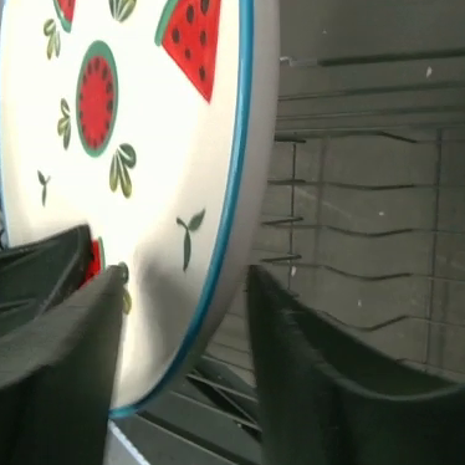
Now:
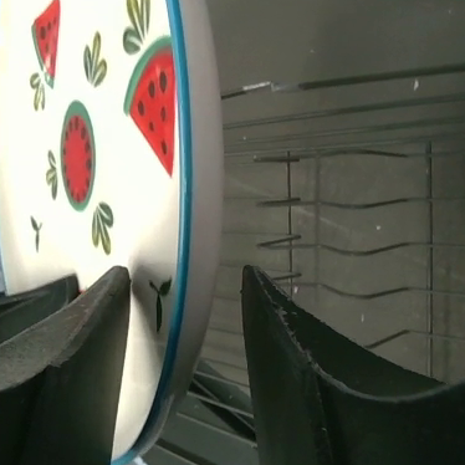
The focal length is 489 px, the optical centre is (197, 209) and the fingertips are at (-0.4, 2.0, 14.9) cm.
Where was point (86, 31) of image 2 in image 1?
out of view
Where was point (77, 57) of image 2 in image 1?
out of view
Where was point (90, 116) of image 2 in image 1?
[113, 54]
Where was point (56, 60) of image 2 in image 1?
[75, 1]
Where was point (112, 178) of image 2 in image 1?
[137, 116]
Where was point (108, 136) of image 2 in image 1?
[134, 72]
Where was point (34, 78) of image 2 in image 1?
[48, 25]
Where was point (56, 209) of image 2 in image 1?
[68, 159]
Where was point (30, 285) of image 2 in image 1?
[36, 237]
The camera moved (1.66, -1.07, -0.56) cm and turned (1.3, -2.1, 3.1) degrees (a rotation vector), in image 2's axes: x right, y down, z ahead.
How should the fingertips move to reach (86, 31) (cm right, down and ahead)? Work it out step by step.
Match in image 1: out of view, so can't triangulate
Estimated depth ≈ 16.8 cm
Right of the camera = (x - centre x) · depth / focal length = (86 - 197) · 16.8 / 489 = -3.8 cm
Down from the camera = (y - centre y) · depth / focal length = (31 - 209) · 16.8 / 489 = -6.1 cm
Offset = (right, down, depth) - fingertips = (-3.8, -6.1, 16.8) - (-0.4, 2.0, 14.9) = (-3.4, -8.1, 1.9) cm
Would closing now pinch that exact spot? no
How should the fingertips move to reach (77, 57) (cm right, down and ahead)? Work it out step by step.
Match in image 1: out of view, so can't triangulate
Estimated depth ≈ 17.8 cm
Right of the camera = (x - centre x) · depth / focal length = (77 - 197) · 17.8 / 489 = -4.4 cm
Down from the camera = (y - centre y) · depth / focal length = (57 - 209) · 17.8 / 489 = -5.5 cm
Offset = (right, down, depth) - fingertips = (-4.4, -5.5, 17.8) - (-0.4, 2.0, 14.9) = (-4.0, -7.5, 2.9) cm
Would closing now pinch that exact spot? no
